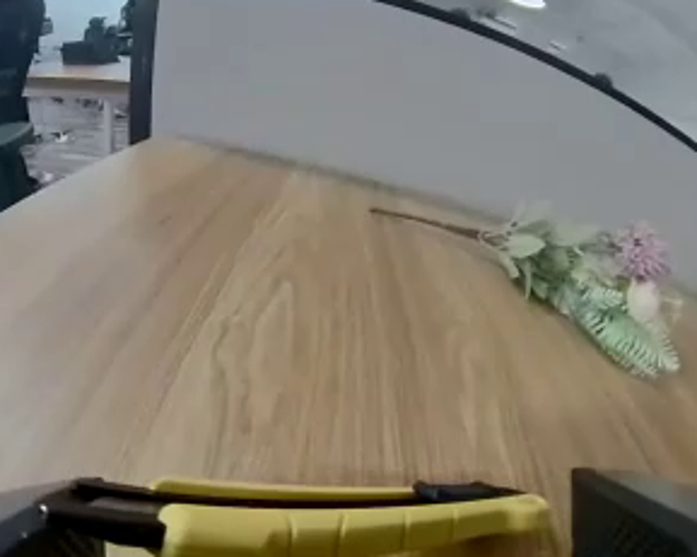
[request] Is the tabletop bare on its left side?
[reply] Yes, there is nothing lying on the left side of the tabletop.
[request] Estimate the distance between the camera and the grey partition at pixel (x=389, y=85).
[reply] I'd say 46.6 centimetres.
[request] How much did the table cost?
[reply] The photo can't show what the table cost, so I can't tell.
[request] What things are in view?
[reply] A wooden table, a spray of flowers and leaves, a pale partition, a yellow and black gripper, and part of a room with another table behind.
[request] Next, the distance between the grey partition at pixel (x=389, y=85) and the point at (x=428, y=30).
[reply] Looks like 9.0 centimetres.
